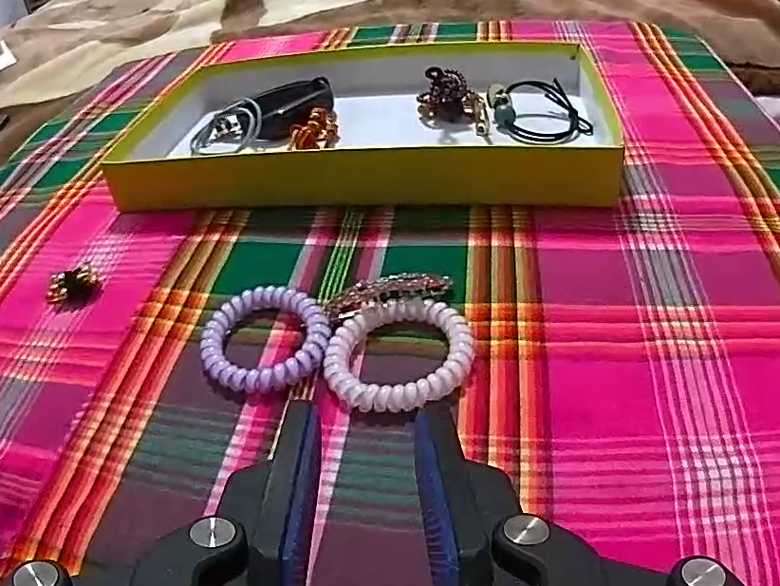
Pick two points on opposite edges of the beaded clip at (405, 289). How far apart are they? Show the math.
Actual size ≈ 5.2 cm
Edges: (326, 310), (451, 278)
Size in pixels = √((451 − 326)² + (310 − 278)²) = 129 px
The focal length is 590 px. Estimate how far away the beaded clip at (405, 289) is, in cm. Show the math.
Distance = focal length × actual size ÷ size in pixels = 590 × 5.2 ÷ 129 = 23.8 cm
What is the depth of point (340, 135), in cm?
35.6
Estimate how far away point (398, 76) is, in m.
0.393
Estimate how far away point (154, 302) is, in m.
0.259
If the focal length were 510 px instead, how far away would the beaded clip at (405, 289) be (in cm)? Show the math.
Distance = focal length × actual size ÷ size in pixels = 510 × 5.2 ÷ 129 = 20.6 cm
